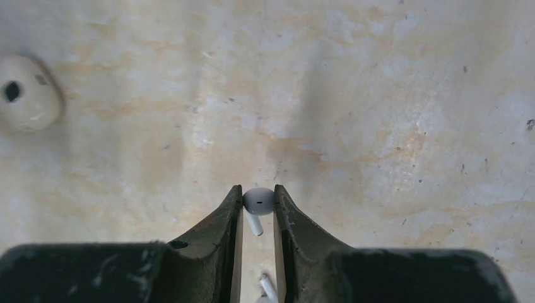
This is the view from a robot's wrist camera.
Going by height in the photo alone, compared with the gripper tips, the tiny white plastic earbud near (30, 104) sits higher.
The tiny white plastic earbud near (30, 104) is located 18.6 cm from the end effector's fingertips.
